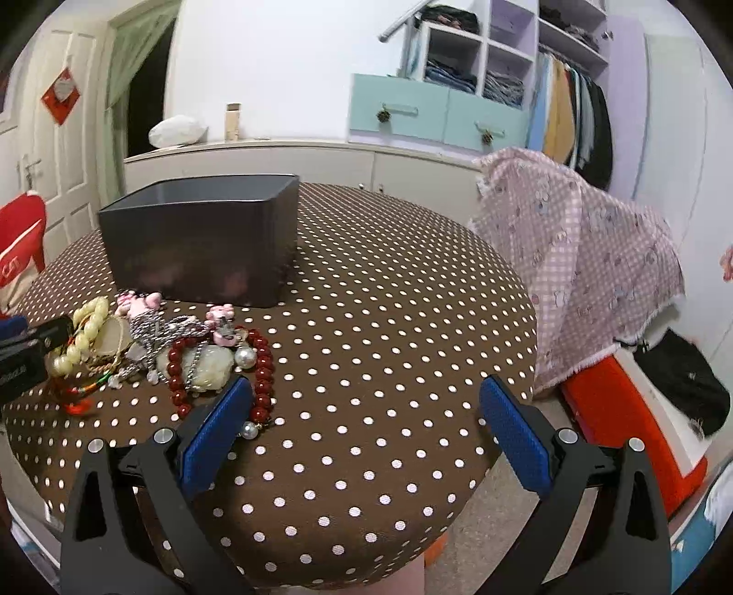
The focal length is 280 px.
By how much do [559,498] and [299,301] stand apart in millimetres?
168

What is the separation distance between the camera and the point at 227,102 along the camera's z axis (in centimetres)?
109.3

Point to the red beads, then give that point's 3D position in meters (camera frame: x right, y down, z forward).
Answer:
(263,364), at (-0.049, 0.031, 0.127)

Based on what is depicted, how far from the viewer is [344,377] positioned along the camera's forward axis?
0.133m

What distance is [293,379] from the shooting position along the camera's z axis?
128 millimetres

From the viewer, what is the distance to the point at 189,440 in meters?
0.064

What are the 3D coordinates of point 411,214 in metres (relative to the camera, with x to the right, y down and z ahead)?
(0.064, -0.118, 0.379)

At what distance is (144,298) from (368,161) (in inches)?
35.82

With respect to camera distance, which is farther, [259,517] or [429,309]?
[429,309]

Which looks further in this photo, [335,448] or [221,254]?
[221,254]

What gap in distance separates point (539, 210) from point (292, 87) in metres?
1.242

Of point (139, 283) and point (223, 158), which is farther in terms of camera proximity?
point (223, 158)

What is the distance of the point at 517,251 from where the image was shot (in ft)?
2.630

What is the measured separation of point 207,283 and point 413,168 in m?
0.922

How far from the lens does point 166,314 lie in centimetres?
15.0

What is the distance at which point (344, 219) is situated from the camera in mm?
328

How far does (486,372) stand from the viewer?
14.3 centimetres

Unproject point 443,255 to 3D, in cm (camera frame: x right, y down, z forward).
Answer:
(7.6, -4.3, 26.6)

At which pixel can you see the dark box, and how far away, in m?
[201, 242], 0.142 m
